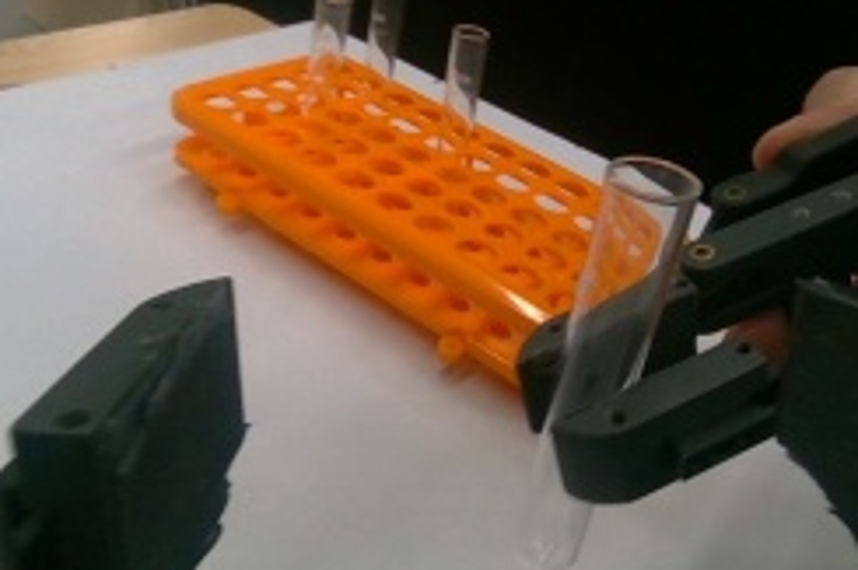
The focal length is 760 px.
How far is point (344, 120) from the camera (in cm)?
39.4
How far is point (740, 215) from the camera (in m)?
0.17
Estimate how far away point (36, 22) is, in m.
2.04
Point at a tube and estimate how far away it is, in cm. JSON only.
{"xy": [649, 197], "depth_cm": 11.7}
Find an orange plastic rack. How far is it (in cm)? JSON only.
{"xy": [453, 222], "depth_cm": 33.0}
